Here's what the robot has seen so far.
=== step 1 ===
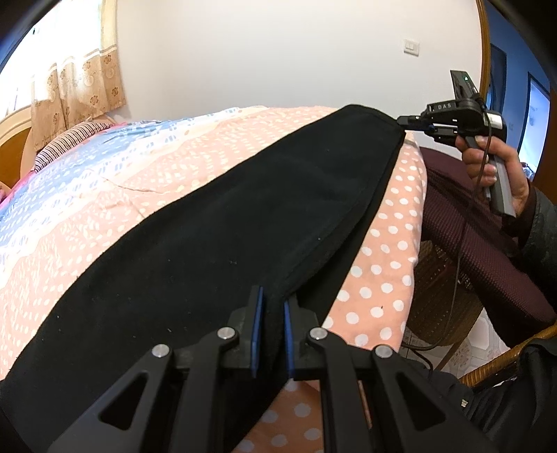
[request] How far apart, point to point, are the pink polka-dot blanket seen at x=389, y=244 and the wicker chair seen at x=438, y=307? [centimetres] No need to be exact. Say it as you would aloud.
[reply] thirty-six centimetres
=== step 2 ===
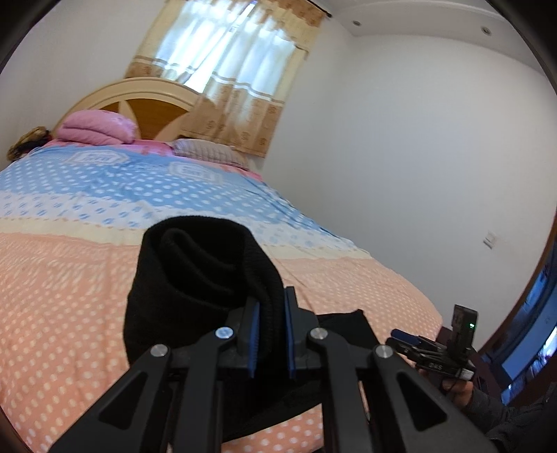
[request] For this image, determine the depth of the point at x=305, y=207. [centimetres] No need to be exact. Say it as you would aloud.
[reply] two hundred five centimetres
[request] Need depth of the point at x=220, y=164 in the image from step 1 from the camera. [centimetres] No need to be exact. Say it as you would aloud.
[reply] twenty-seven centimetres
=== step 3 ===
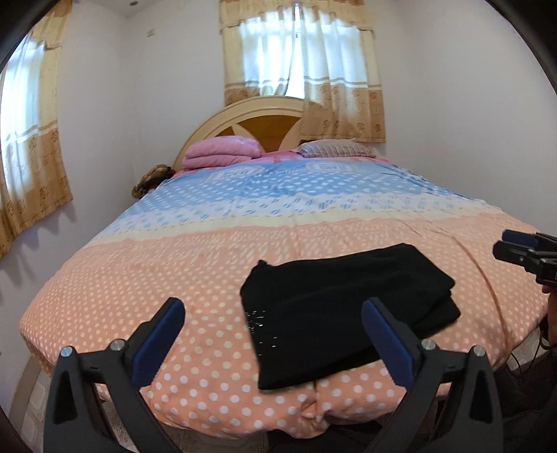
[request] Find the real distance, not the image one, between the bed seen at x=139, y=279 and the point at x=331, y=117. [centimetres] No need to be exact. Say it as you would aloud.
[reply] one hundred eighty-nine centimetres
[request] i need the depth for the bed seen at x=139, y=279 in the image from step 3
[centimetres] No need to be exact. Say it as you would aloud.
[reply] thirty-eight centimetres
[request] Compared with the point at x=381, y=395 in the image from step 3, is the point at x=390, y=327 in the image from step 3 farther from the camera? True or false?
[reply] false
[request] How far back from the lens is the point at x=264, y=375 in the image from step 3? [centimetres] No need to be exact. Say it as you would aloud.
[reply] twenty centimetres
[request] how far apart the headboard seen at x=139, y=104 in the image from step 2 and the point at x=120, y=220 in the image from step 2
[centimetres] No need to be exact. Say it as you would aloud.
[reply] one hundred forty-five centimetres
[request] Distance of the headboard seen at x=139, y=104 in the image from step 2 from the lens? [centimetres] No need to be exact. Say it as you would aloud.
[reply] one hundred twenty-one centimetres
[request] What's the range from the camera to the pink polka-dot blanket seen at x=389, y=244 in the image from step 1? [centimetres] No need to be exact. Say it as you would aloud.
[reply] sixteen centimetres
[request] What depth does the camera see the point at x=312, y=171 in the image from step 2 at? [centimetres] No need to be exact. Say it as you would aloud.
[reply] one hundred ninety-eight centimetres
